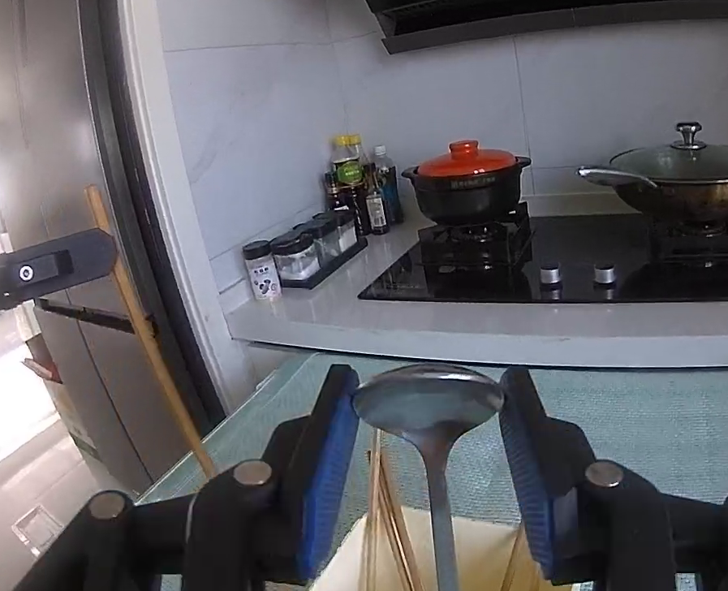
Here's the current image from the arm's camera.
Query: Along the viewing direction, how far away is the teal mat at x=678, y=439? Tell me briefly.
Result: I'd estimate 46.3 cm.
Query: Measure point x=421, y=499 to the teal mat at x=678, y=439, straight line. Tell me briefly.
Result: Straight line: 29.5 cm.
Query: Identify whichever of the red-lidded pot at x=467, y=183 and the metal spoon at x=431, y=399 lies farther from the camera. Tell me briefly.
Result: The red-lidded pot, I'd say.
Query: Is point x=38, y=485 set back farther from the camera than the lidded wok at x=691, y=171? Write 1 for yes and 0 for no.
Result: 1
